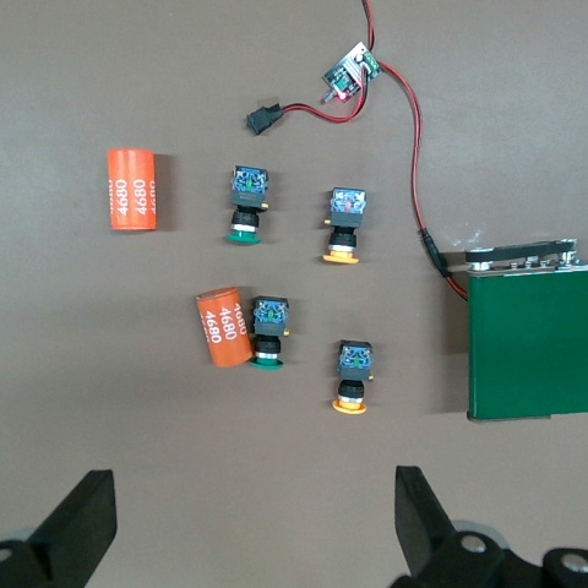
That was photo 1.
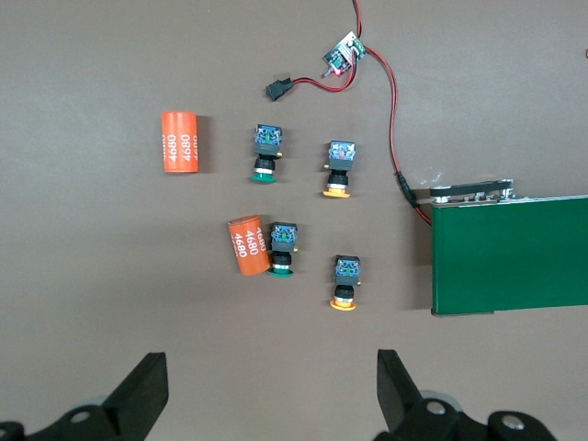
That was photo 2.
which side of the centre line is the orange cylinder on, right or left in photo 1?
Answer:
left
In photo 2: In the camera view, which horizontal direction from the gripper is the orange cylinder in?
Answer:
left
